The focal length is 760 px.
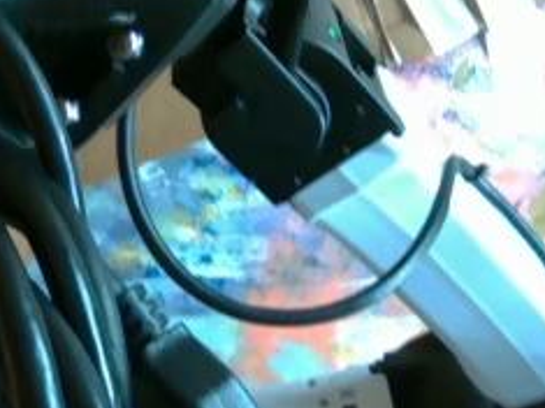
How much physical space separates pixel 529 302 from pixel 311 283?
2.350ft

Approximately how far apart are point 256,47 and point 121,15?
0.401ft

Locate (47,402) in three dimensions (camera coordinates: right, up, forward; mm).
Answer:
(-25, -22, 81)

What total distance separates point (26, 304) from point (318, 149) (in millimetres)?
223

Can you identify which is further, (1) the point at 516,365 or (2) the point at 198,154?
(2) the point at 198,154

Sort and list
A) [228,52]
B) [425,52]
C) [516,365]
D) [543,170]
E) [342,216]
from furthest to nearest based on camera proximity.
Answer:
[543,170] → [425,52] → [516,365] → [342,216] → [228,52]

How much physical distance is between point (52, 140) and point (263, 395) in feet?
1.228

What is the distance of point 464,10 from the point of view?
0.869 m

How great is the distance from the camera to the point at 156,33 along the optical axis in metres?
0.158

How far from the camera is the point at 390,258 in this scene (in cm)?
34.8

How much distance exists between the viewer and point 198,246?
107.2 cm

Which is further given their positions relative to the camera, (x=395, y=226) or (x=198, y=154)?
(x=198, y=154)

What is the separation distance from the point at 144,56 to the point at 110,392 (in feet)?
0.303

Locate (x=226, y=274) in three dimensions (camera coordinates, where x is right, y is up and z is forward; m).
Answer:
(-0.069, -0.102, 1.091)

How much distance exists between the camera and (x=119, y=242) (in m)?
1.058

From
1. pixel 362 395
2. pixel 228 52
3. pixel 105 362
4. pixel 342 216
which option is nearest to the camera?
pixel 105 362

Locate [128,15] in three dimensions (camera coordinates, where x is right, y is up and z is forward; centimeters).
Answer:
(-2.8, 3.7, 14.8)

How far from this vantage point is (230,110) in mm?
279

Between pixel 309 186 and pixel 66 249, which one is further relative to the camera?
pixel 309 186

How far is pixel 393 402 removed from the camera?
437 millimetres

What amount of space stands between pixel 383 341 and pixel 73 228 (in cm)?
104.2

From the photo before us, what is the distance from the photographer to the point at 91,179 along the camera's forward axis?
3.284 ft

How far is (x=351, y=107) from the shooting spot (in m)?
0.299
